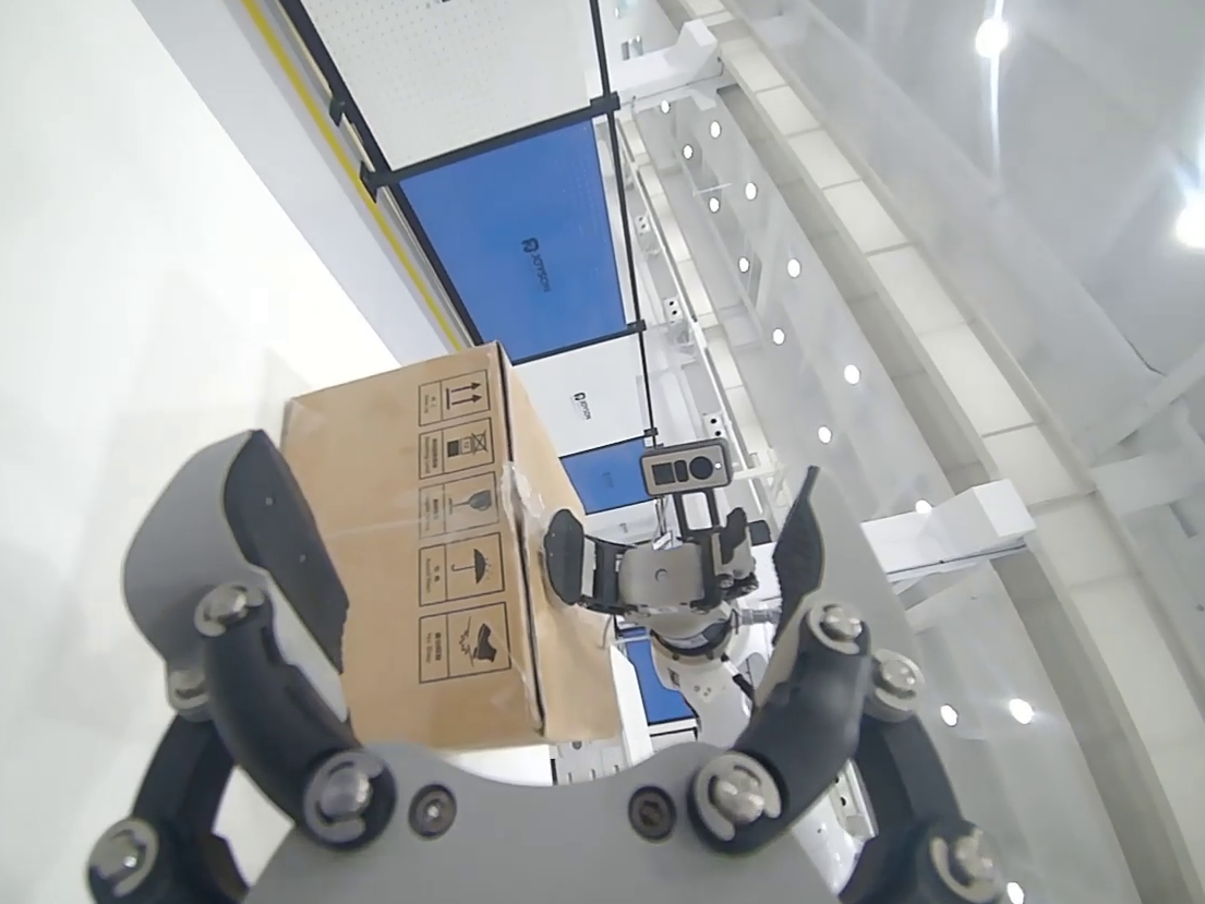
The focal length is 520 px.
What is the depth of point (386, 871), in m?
0.053
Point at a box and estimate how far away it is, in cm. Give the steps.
Location: (430, 474)
Edges: (403, 368), (501, 746)
Span in pixels = sqrt((501 - 403)**2 + (746 - 368)**2) = 390 px
Actual span ~ 23.1 cm
Depth = focal length * actual span / span in pixels = 520 * 23.1 / 390 = 30.8 cm
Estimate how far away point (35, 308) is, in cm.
21.3
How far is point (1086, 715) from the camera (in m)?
4.239
